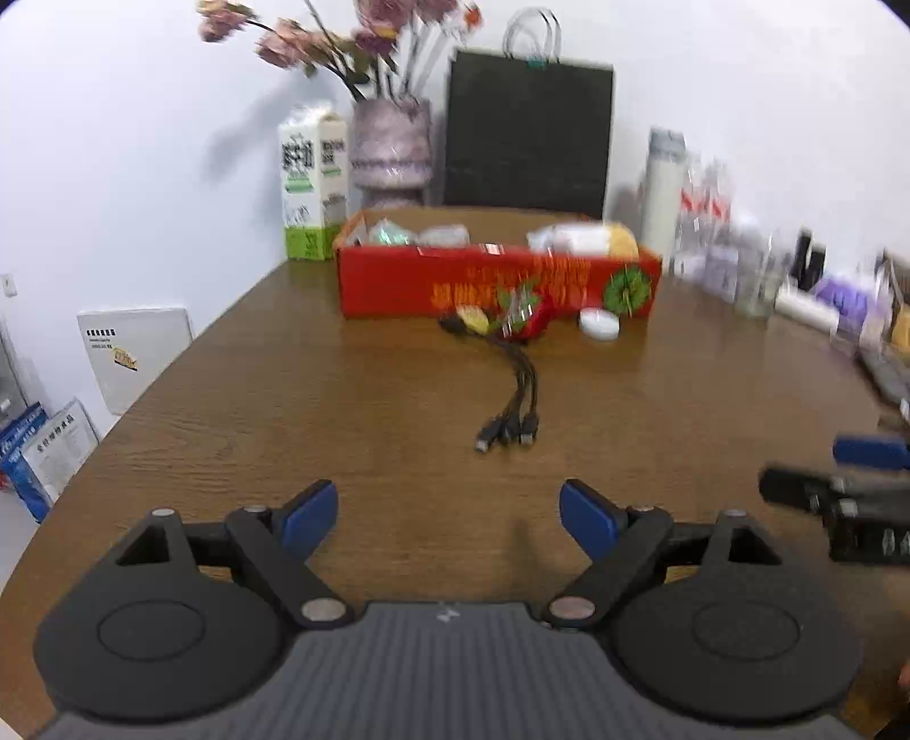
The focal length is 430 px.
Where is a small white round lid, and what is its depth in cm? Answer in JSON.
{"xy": [595, 322], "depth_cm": 38.7}
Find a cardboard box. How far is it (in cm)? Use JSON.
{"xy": [380, 281], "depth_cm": 37.2}
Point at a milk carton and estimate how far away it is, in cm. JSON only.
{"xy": [314, 134], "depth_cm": 46.8}
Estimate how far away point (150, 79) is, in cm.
53.7
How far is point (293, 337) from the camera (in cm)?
35.9
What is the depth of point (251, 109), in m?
0.607
